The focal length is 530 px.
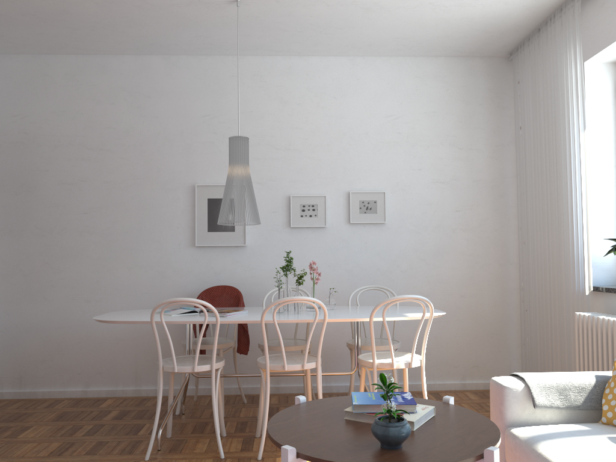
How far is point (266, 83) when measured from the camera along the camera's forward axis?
4634 mm

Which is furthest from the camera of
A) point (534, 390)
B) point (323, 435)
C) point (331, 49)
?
point (331, 49)

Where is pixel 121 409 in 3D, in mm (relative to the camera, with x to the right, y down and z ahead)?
(-1422, 1291, 4061)

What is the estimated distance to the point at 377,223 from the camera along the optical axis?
182 inches

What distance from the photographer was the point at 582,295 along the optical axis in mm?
3514

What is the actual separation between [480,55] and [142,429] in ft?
13.3

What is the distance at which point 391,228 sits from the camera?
4.63 meters

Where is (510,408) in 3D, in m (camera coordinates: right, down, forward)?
(0.84, 0.70, 2.22)

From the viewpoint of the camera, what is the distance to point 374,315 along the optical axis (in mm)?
3349

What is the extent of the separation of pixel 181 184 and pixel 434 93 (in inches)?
92.0

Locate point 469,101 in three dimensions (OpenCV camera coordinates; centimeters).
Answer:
(142, -122, 470)

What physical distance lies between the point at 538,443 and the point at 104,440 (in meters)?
2.60

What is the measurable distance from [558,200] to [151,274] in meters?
3.25

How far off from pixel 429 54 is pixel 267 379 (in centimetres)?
316

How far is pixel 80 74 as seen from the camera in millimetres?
4569

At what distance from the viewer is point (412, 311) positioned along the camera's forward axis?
3.56 m

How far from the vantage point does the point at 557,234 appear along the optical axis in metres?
3.84

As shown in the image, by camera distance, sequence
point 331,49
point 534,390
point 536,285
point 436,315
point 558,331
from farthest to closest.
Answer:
point 331,49, point 536,285, point 558,331, point 436,315, point 534,390

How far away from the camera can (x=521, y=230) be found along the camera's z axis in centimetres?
440

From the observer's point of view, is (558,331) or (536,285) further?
(536,285)

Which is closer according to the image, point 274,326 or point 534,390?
point 534,390

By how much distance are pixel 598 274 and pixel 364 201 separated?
1860 mm

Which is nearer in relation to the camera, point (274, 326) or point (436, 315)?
point (436, 315)
